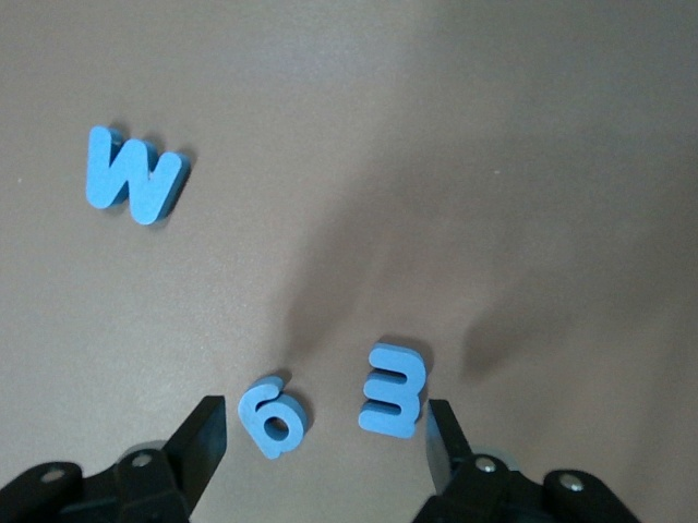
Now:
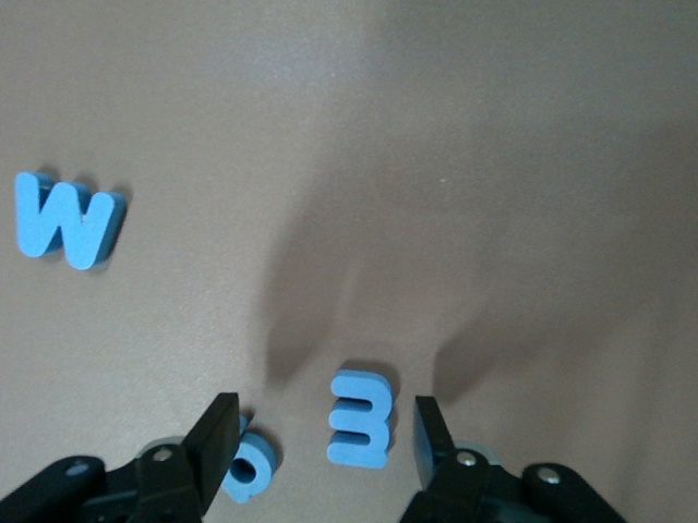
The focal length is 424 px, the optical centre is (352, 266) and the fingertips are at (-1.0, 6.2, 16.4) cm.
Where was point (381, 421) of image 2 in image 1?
[413, 394]
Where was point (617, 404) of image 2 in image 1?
[637, 395]
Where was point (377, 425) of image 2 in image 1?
[410, 397]
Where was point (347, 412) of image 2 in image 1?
[382, 383]
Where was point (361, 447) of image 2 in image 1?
[391, 416]
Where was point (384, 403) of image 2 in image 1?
[418, 377]
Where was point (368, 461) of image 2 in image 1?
[396, 430]
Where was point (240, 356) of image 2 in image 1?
[283, 321]
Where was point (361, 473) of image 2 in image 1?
[388, 441]
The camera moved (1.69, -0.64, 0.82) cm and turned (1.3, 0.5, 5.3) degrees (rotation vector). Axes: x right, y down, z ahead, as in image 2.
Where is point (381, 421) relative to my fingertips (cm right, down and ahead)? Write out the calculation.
Match in image 1: (413, 394)
Lens distortion: small
Without the rotation = (413, 394) rotated by (-1.3, -0.5, -5.3) degrees = (422, 398)
Parallax in x = 422 - 381 = 41 px
Pixels from centre = 422 - 352 = 70 px
Depth = (focal length * move right - pixels from centre * move ahead) / parallax = (424 * 1.69 - 70 * 0.82) / 41 = (716.56 - 57.4) / 41 = 659.16 / 41 = 16.1 cm
Right of the camera = (x - centre x) * depth / focal length = (381 - 352) * 16.1 / 424 = 1.1 cm
Down from the camera = (y - centre y) * depth / focal length = (421 - 266) * 16.1 / 424 = 5.9 cm
From the fingertips = (right, down, depth) - fingertips = (1.1, 5.9, 16.1) - (-1.0, 6.2, 16.4) = (2.1, -0.3, -0.3) cm
Is that point where the fingertips would close? maybe
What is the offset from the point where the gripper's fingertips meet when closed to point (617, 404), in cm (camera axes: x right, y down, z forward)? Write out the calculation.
Match in image 1: (637, 395)
Lens distortion: small
Without the rotation = (637, 395) rotated by (-1.3, -0.5, -5.3) degrees = (645, 378)
Parallax in x = 645 - 617 = 28 px
Pixels from centre = 645 - 352 = 293 px
Depth = (focal length * move right - pixels from centre * move ahead) / parallax = (424 * 1.69 - 293 * 0.82) / 28 = (716.56 - 240.26) / 28 = 476.3 / 28 = 17.0 cm
Right of the camera ~ 10.8 cm
Down from the camera ~ 5.6 cm
From the fingertips = (right, down, depth) - fingertips = (10.8, 5.6, 17.0) - (-1.0, 6.2, 16.4) = (11.8, -0.6, 0.6) cm
Is that point where the fingertips would close? no
